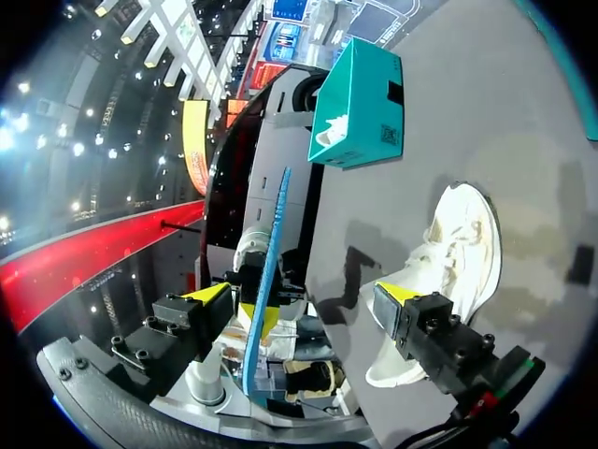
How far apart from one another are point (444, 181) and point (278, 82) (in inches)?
114.82

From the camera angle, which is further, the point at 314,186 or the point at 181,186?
the point at 181,186

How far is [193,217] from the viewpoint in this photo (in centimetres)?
577.0

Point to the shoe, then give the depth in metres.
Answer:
[448,263], 0.164 metres

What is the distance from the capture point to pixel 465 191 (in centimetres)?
17.6

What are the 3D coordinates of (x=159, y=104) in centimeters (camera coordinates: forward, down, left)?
(384.4, -313.4, 407.0)

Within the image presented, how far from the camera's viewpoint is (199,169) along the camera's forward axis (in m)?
5.319

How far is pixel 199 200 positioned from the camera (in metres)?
5.811

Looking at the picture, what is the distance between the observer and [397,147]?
1.240 feet

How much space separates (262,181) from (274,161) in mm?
317

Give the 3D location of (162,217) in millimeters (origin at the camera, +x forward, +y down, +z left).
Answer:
(4891, 72, 4250)

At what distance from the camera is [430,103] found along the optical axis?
0.928 feet

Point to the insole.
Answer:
(271, 263)

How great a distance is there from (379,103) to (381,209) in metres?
0.246

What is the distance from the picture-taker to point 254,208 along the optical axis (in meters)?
2.584

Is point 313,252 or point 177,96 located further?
point 177,96

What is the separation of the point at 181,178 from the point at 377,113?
21.517 ft

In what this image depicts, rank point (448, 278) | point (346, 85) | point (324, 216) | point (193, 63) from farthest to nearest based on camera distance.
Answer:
point (193, 63), point (324, 216), point (346, 85), point (448, 278)

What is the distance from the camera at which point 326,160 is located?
0.624m
